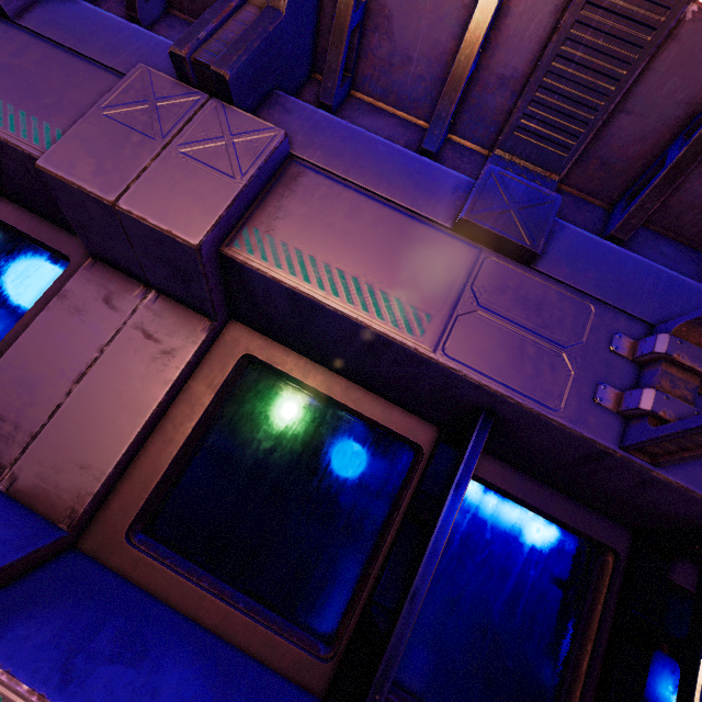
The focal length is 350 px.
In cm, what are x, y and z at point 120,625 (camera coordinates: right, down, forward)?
(-98, 117, 149)

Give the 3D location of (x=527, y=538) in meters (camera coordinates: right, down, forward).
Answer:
(1.02, 1.08, 2.03)

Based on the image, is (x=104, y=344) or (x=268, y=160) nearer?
(x=268, y=160)

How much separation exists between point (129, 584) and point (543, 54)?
3.27 m

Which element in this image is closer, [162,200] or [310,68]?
[162,200]

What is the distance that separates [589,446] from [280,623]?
67.5 inches

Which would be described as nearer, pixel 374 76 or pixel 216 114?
pixel 216 114

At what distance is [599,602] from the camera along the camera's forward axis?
187cm

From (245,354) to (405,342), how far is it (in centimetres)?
101

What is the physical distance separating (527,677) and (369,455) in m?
1.38

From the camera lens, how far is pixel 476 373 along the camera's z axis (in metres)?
1.56

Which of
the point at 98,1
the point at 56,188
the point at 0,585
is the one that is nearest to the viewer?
the point at 0,585

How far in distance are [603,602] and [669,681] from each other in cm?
57

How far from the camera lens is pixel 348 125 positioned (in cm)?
190

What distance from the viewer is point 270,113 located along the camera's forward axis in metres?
1.90

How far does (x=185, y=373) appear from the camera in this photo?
1.94 metres

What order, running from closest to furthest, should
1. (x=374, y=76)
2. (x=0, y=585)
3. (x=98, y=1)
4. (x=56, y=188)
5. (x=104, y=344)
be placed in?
(x=0, y=585) → (x=56, y=188) → (x=104, y=344) → (x=374, y=76) → (x=98, y=1)

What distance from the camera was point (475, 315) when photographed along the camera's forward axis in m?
1.64

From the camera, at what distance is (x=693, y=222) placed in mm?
1934

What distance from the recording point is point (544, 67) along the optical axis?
1.69 meters

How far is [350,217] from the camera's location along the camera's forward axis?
5.75 feet

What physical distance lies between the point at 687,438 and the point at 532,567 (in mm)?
1157

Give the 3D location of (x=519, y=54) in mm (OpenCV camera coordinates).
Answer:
(843, -1486, 1758)
